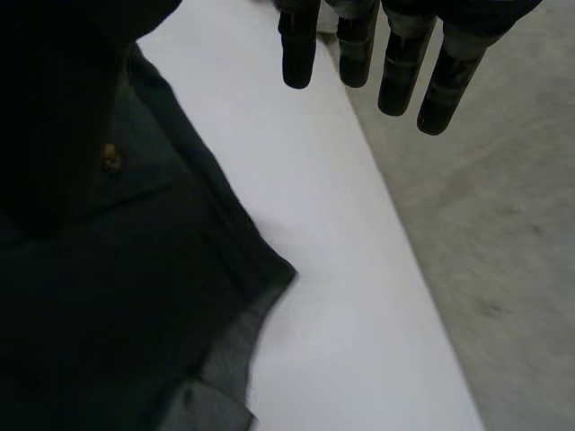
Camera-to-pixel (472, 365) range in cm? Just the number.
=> 49.5
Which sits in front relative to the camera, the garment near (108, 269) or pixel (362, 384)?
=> garment near (108, 269)
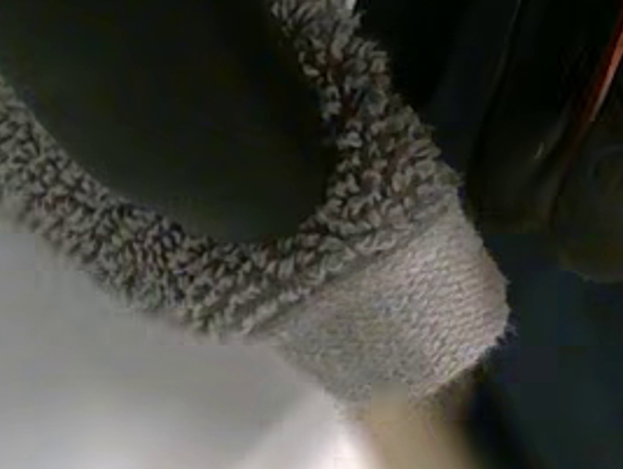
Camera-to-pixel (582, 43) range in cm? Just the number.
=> 12.5
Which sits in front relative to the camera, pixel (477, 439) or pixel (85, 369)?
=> pixel (85, 369)
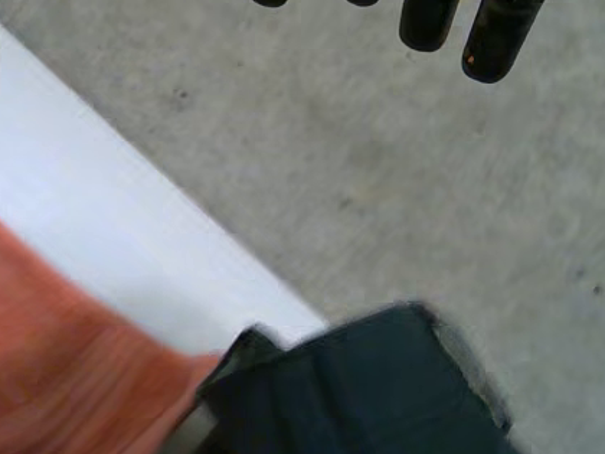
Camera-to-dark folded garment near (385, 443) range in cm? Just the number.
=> 17.7
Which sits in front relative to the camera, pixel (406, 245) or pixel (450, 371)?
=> pixel (450, 371)
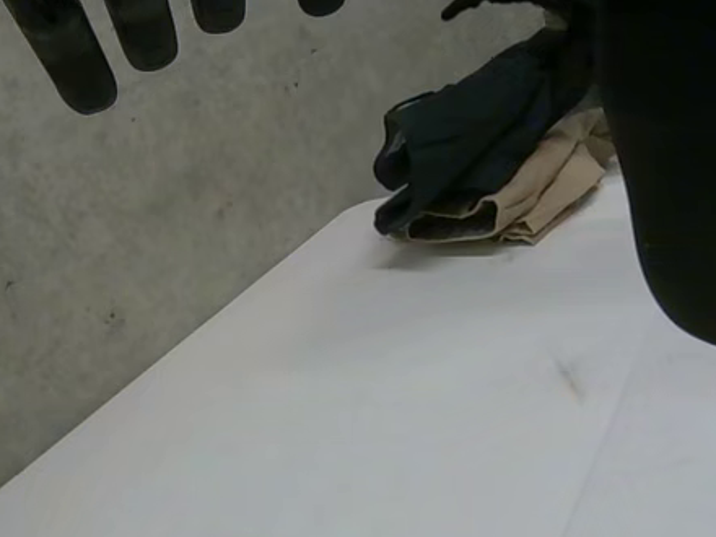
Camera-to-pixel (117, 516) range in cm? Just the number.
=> 49.0
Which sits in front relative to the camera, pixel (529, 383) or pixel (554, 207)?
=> pixel (529, 383)
